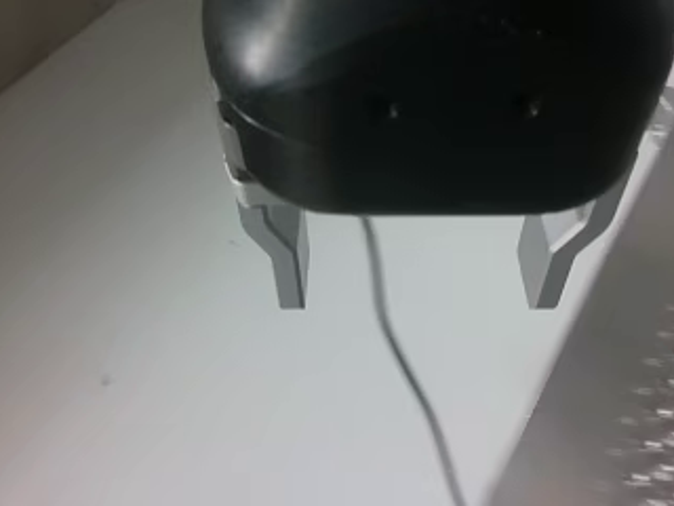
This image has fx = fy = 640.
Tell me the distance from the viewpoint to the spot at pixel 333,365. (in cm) Approx. 118.3 cm.
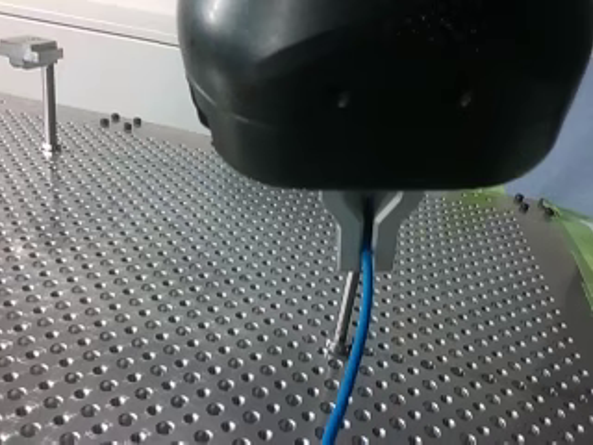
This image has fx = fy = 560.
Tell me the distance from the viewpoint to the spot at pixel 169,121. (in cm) Approx. 122.8 cm.
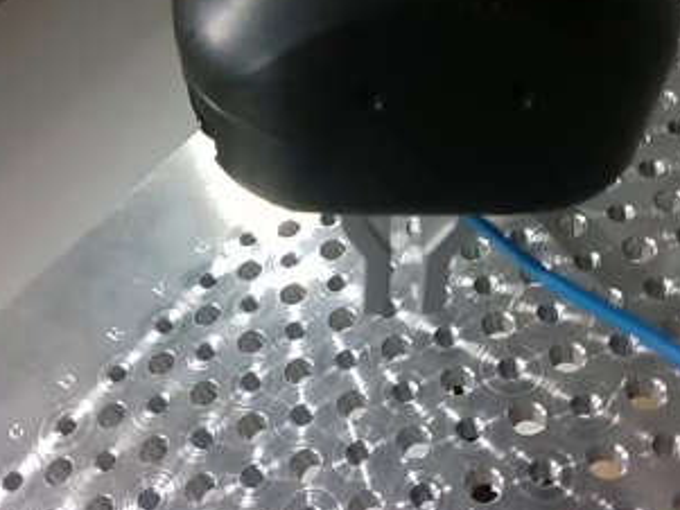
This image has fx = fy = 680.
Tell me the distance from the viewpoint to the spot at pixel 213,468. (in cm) Approx. 18.0 cm.
